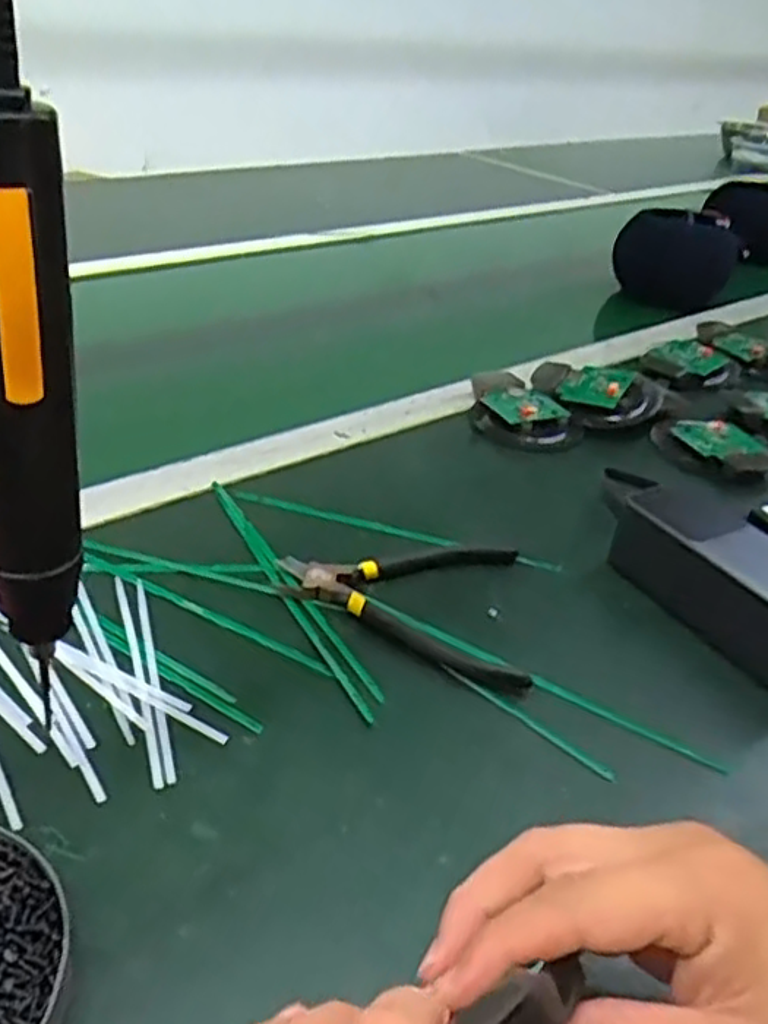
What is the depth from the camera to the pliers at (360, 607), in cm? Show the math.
Opposite edges: (279, 564), (513, 562)
Physical size across the view ≈ 13.3 cm
Size in the image = √((513 - 279)² + (564 - 562)²) = 234 px
Focal length ≈ 850 px
Distance from the camera = focal length · physical size / size in the image = 850 · 13.3 / 234 = 48.3 cm
